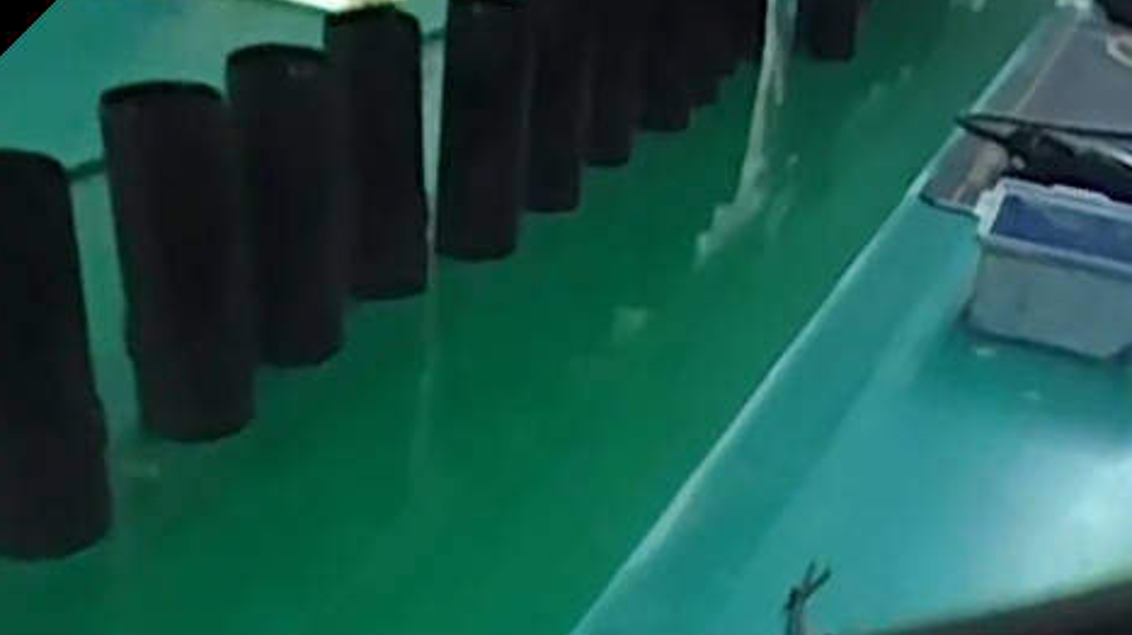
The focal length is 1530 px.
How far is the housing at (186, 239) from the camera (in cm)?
77.6
